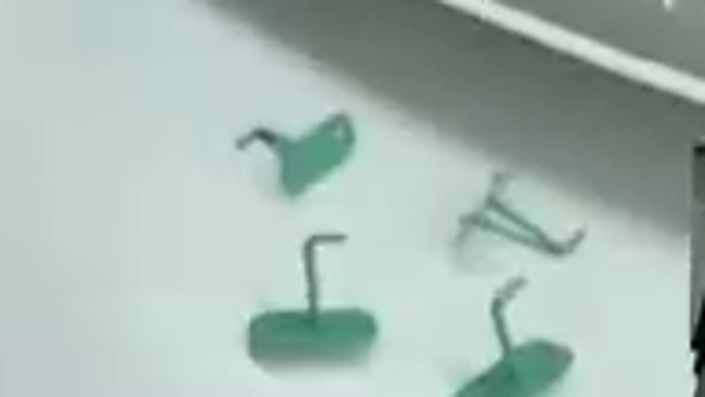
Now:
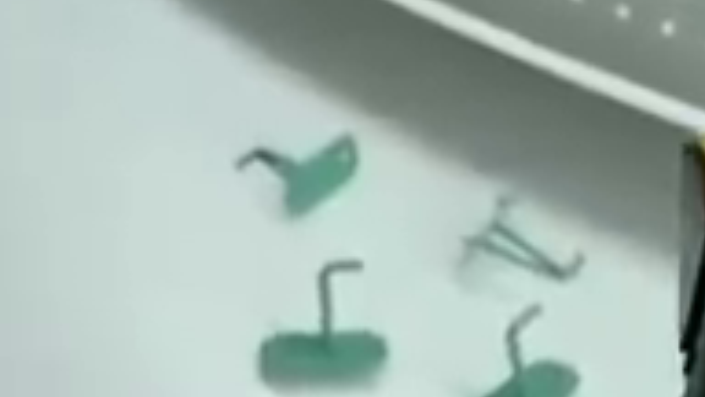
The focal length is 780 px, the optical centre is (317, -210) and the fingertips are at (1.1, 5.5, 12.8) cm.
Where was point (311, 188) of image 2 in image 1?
[306, 166]
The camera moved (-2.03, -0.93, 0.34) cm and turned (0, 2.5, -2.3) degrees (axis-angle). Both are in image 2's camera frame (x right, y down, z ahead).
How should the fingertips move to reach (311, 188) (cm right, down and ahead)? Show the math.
Match in image 1: (306, 166)
Lens distortion: large, but it has little effect on this depth
With the camera's turn undone = (306, 166) rotated by (0, -2.5, 2.3) degrees = (257, 165)
Disparity in x = 257 - 311 = -54 px
Pixels from centre = 257 - 317 = -60 px
Depth = (focal length * move right - pixels from centre * move ahead) / disparity = (780 * (-2.03) - (-60) * 0.34) / (-54) = (-1583.4 - (-20.4)) / (-54) = -1563 / (-54) = 28.9 cm
Right of the camera ~ -0.3 cm
Down from the camera ~ 16.2 cm
From the fingertips = (right, down, depth) - fingertips = (-0.3, 16.2, 28.9) - (1.1, 5.5, 12.8) = (-1.4, 10.7, 16.1) cm
Would closing now pinch that exact spot? no
